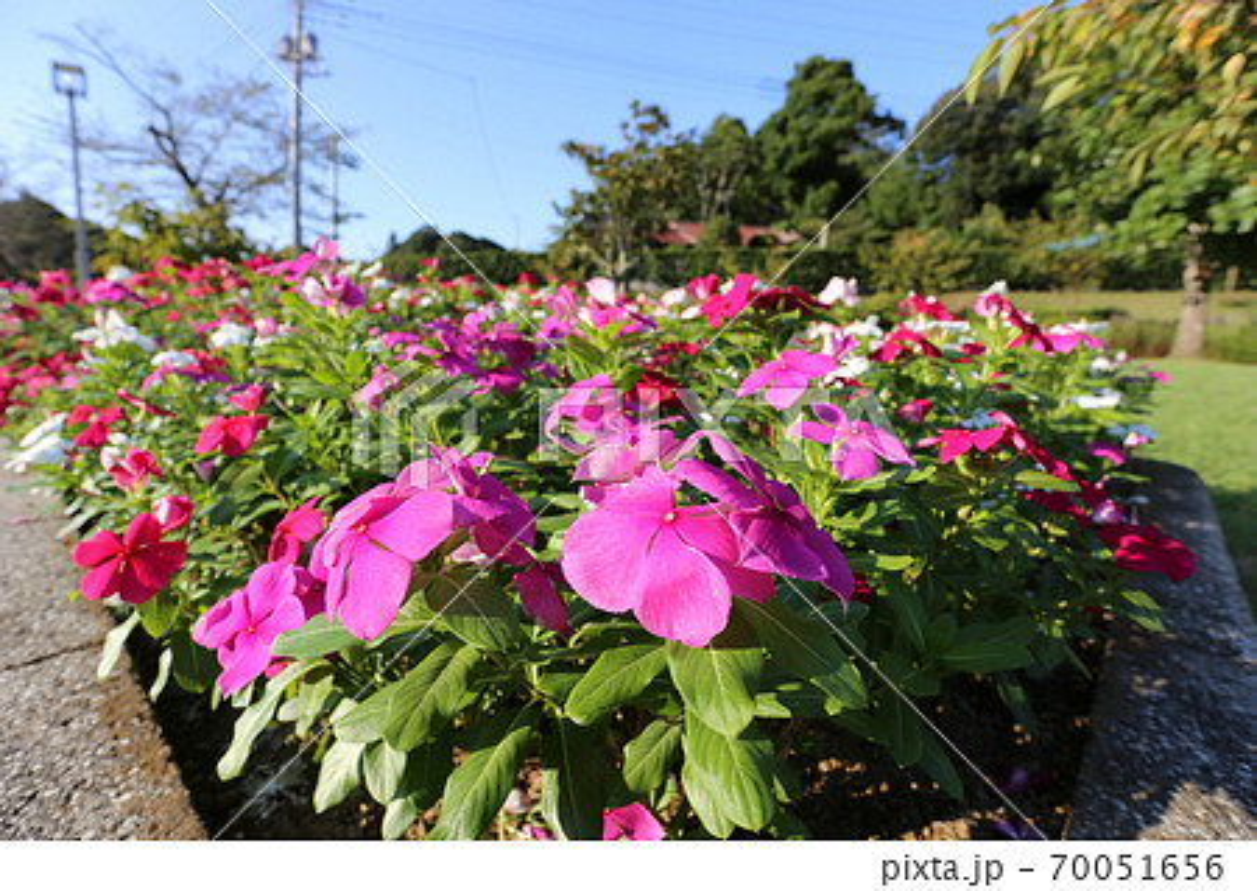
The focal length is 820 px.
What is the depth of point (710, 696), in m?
0.20
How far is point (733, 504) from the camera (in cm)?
18.4
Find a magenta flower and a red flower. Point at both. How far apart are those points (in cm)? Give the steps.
Magenta flower: pixel (660, 562), depth ≈ 18.4 cm
Red flower: pixel (129, 562), depth ≈ 27.4 cm
Offset in the image plane ≈ 17.5 cm
Depth offset = 27.4 - 18.4 = 9.0 cm
Total distance = sqrt(offset in the image plane^2 + depth offset^2) = sqrt(17.5^2 + 9.0^2) = 19.7 cm
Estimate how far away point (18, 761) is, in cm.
33.0
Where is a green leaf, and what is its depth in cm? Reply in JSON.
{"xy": [484, 775], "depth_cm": 23.6}
